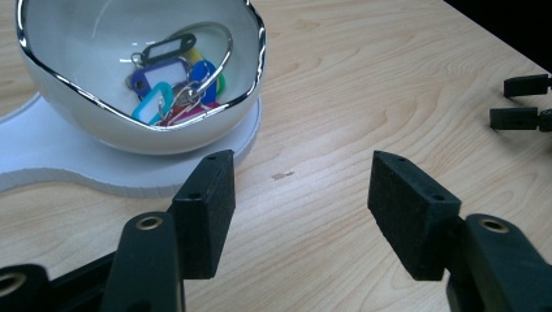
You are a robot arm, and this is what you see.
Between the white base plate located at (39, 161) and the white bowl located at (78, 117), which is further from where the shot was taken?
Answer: The white base plate.
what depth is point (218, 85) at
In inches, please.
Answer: Estimated at 8.1 inches.
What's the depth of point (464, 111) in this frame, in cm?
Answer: About 32.7 centimetres.
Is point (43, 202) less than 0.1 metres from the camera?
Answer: Nope
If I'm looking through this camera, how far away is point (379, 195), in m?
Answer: Close to 0.096 metres.
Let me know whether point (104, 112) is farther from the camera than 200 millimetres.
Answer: Nope
